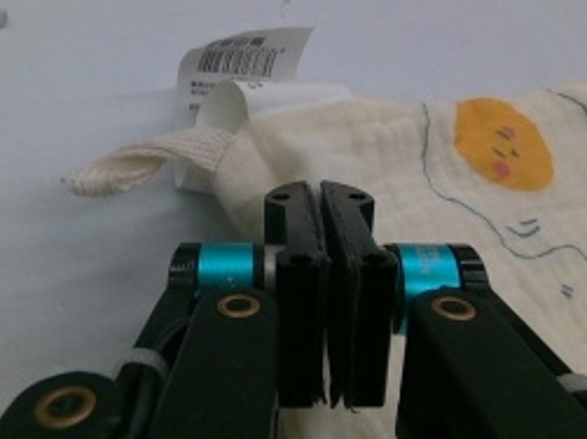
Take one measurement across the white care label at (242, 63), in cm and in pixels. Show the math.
Physical size ≈ 3.6 cm
Opposite edges: (177, 95), (310, 32)
Size in the image = √((310 - 177)² + (95 - 32)²) = 147 px
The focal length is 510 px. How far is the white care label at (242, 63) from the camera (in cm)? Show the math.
Depth = focal length × physical size / size in the image = 510 × 3.6 / 147 = 12.5 cm
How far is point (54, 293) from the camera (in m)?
0.100
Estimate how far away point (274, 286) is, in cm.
8.1
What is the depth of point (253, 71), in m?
0.122
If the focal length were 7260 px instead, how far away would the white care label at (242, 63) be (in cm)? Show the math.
Depth = focal length × physical size / size in the image = 7260 × 3.6 / 147 = 177.8 cm
